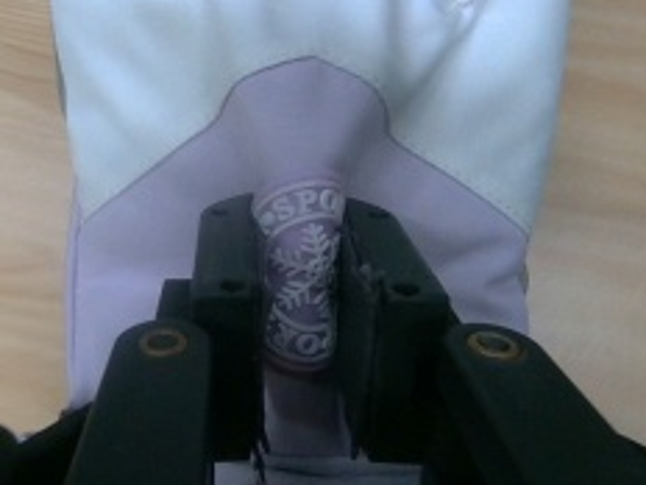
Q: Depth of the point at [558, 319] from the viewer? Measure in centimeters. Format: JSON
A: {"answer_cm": 17.7}
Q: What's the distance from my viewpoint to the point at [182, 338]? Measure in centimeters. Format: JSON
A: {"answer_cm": 7.1}
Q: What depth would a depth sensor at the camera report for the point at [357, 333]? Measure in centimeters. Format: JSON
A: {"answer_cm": 8.6}
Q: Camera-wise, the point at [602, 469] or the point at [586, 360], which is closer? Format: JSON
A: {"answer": "point at [602, 469]"}
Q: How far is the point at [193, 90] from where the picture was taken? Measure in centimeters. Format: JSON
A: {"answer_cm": 10.6}
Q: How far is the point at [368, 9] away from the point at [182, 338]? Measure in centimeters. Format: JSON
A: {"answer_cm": 6.5}
